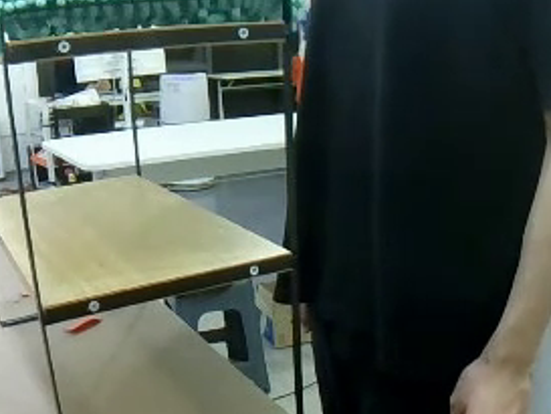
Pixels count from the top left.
> From the camera's point of view, is point (61, 120) or point (344, 75) farther away? Reply in plain English.
Comparing point (344, 75) with point (61, 120), the object at greater depth is point (61, 120).
> Point (154, 404) or point (241, 23), farther from camera? Reply in plain English.
For point (154, 404) versus point (241, 23), the deeper object is point (154, 404).
> Point (61, 120) to the person located at (459, 158), how far? Reply in plain English.
The 3D distance between point (61, 120) and the person located at (459, 158) comes to 548.9cm.
> What depth would a depth sensor at the camera report for the person located at (459, 158)? Reply in plain English.
The camera sees the person located at (459, 158) at a depth of 67.2cm.
> Looking at this photo, what's the depth of point (233, 243)? Reply in plain English.
The distance from the camera to point (233, 243) is 61.2cm.
> Guess how far point (344, 198) is from the lens. Reply in plain English.
Point (344, 198) is at a depth of 79.9cm.
